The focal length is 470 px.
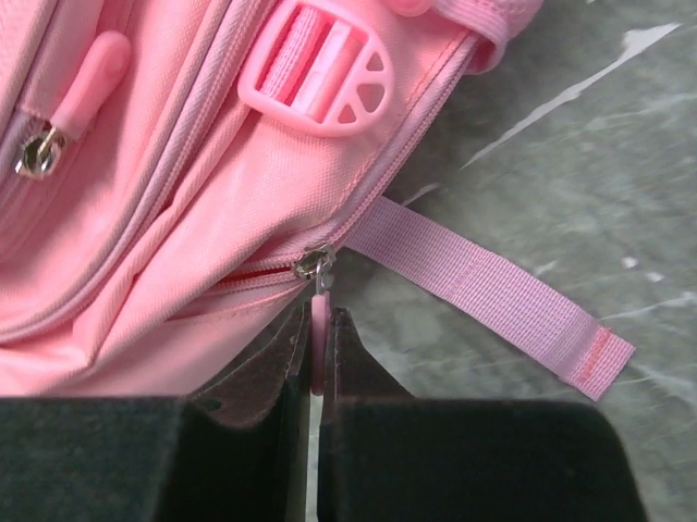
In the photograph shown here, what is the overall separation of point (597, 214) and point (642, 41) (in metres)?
0.07

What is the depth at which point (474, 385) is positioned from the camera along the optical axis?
19.1 cm

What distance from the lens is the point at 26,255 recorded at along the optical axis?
0.444ft

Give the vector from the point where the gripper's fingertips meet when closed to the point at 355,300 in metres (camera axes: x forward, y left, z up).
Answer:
(0.052, -0.011, 0.001)

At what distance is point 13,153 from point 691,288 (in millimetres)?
230

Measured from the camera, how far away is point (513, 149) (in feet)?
0.65

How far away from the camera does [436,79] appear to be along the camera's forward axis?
0.439 feet

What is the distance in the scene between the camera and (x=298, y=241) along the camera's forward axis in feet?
0.45

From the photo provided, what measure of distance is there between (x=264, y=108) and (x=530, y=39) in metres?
0.14

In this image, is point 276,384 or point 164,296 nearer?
point 276,384

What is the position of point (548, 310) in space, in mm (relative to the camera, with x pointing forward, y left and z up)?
(182, -77, -19)

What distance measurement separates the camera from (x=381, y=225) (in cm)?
19.6

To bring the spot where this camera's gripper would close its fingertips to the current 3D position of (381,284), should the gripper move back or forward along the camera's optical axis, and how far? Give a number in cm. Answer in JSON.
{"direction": "forward", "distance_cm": 5.1}

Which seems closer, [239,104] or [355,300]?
[239,104]

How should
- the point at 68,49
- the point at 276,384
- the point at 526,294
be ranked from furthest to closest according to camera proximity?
the point at 526,294
the point at 68,49
the point at 276,384

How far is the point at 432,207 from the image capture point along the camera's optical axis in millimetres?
200

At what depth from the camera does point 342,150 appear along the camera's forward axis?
0.419ft

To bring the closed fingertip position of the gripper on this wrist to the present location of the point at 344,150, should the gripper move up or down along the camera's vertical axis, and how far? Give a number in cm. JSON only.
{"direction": "up", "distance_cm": 4.8}

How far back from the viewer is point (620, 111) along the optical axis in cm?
19.2

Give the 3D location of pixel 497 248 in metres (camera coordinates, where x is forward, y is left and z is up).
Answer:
(0.195, -0.061, 0.005)

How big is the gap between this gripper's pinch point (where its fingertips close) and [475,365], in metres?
0.08

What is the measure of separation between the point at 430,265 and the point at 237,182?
0.09m

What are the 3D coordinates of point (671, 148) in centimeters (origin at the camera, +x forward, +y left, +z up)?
(18.8, -12.8, 4.5)

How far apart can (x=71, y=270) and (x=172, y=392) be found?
0.05 m

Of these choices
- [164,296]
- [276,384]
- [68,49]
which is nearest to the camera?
[276,384]

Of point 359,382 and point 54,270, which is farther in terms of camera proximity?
point 54,270
